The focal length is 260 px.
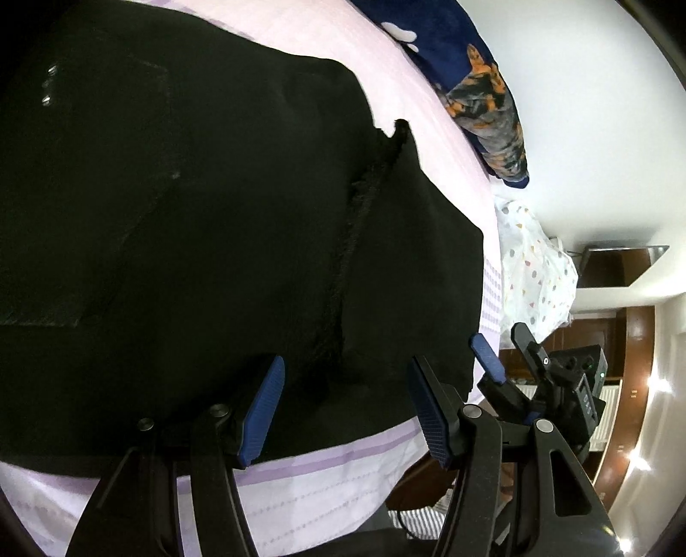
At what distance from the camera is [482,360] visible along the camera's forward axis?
0.724ft

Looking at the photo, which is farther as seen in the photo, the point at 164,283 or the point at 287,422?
the point at 287,422

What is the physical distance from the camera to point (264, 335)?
11.1cm

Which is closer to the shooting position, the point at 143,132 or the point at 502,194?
the point at 143,132

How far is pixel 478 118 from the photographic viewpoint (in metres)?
0.372

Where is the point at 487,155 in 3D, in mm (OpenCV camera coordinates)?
(327, -309, 480)

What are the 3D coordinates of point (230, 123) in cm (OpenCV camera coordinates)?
(-5.0, -7.3, 9.1)

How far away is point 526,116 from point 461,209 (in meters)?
0.415

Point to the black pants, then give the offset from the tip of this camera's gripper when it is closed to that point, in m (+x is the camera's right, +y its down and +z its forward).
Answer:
(193, 214), offset (-0.058, -0.064, -0.044)

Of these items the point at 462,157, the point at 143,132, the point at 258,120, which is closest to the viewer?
the point at 143,132

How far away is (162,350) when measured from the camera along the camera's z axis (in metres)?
0.078

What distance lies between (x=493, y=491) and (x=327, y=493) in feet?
0.465

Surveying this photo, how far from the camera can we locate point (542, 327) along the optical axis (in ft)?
2.990

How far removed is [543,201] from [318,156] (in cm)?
104.6

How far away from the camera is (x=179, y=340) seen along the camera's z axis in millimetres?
83

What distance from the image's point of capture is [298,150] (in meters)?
0.119

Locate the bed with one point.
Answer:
[326,484]

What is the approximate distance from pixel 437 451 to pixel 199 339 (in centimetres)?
9.3

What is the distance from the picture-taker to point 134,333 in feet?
0.233
